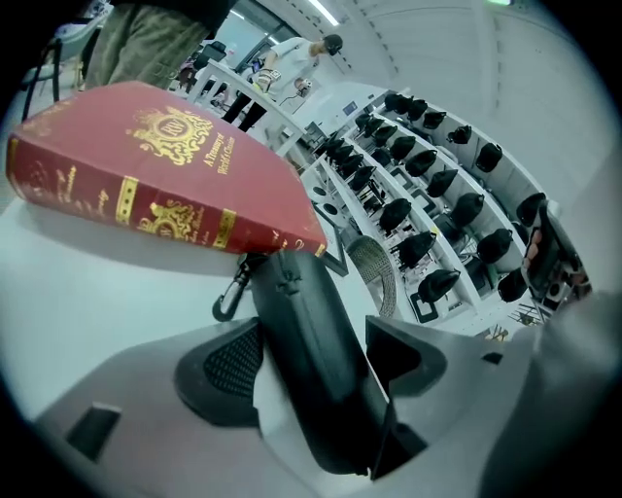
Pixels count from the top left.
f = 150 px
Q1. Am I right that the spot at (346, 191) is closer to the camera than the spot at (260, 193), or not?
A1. no

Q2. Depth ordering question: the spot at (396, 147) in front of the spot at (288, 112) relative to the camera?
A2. yes

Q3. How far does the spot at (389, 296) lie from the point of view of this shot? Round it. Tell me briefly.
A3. Roughly 32 inches from the viewpoint.

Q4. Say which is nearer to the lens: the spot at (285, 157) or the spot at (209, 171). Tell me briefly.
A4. Should be the spot at (209, 171).

